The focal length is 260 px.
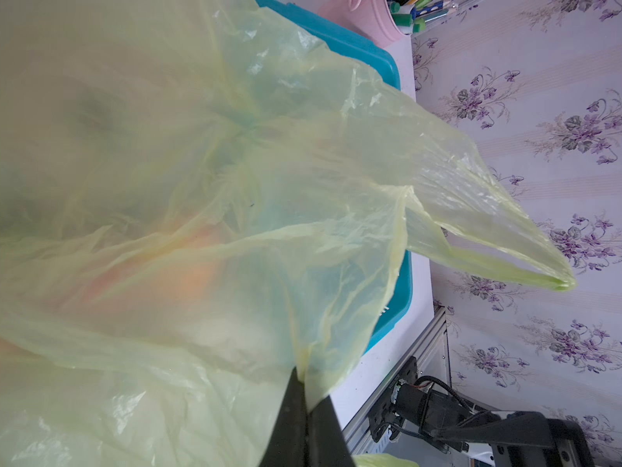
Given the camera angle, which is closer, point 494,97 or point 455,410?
point 455,410

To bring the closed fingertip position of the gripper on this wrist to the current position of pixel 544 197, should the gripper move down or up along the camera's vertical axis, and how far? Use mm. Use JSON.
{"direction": "up", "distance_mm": 125}

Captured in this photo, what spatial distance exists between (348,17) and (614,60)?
0.50m

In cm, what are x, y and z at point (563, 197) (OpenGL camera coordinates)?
(53.7, 7.2, -56.4)

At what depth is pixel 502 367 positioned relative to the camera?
0.75m

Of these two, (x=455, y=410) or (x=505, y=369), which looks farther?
(x=505, y=369)

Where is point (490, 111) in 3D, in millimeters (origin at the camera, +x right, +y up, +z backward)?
(414, 265, -609)

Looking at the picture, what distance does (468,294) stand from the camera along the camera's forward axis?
755 mm

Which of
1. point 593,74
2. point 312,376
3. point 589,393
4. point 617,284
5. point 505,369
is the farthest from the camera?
point 505,369

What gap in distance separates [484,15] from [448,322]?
2.446 feet

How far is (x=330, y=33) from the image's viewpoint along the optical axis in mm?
270

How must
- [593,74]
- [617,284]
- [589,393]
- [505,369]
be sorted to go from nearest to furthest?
1. [593,74]
2. [617,284]
3. [589,393]
4. [505,369]

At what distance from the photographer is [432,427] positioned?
504mm

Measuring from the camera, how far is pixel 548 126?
1.802 feet

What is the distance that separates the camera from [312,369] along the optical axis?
8.8cm

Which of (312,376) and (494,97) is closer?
(312,376)

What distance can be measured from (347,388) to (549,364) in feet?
1.84

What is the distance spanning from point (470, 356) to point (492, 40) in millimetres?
779

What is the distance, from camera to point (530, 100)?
55.6 centimetres

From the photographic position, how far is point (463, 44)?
1.989 feet

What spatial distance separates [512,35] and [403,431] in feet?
2.65

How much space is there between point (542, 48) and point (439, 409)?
69.6cm

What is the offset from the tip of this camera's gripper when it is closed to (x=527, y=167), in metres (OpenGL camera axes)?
(0.485, 0.189, -0.495)

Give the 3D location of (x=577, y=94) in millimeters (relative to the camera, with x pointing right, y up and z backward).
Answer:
(514, 251, -509)

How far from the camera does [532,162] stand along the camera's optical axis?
1.916ft

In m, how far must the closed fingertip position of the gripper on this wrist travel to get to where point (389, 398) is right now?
0.58
